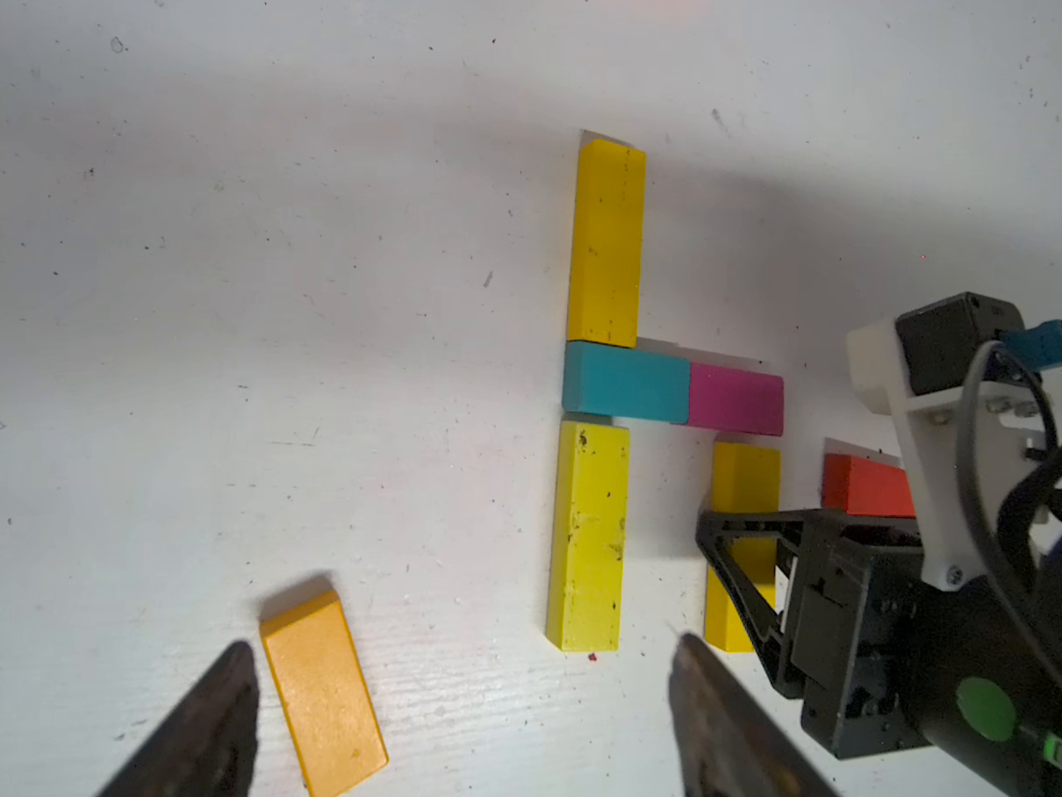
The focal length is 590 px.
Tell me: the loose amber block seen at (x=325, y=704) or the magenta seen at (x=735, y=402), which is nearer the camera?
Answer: loose amber block
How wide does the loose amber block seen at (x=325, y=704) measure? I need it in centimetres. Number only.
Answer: 2.8
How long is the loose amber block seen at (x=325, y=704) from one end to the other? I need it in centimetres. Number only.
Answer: 6.3
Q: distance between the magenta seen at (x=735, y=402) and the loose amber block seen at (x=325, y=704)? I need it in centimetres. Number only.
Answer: 21.8
